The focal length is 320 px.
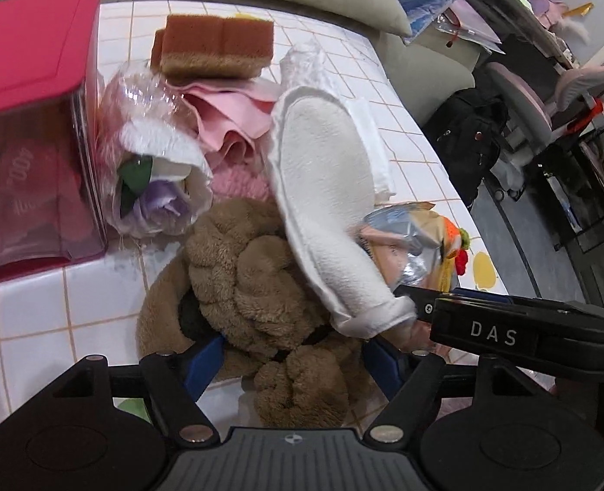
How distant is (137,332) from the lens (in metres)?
0.150

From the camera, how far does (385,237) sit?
19.0 cm

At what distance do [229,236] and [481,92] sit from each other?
0.900 metres

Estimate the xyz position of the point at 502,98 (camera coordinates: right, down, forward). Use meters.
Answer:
(0.595, -0.441, 0.754)

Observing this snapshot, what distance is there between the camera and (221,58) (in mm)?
164

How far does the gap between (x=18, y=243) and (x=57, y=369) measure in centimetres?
7.1

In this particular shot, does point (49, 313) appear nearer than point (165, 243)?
Yes

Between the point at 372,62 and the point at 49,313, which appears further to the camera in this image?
the point at 372,62

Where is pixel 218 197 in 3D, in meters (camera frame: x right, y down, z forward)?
(-0.049, -0.029, 0.187)

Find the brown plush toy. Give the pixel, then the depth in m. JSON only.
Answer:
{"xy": [257, 289], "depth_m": 0.143}

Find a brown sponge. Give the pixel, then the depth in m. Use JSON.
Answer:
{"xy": [216, 45], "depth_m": 0.158}

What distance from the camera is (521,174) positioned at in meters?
1.215

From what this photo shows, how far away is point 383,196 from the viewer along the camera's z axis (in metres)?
0.262

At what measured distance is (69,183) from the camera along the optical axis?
114mm

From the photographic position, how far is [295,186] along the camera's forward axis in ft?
0.509

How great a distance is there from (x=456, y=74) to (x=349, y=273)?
0.846 m

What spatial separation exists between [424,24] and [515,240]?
3.222 feet

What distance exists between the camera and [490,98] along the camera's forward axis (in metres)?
0.729

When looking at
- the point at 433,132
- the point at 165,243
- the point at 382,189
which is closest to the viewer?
the point at 165,243
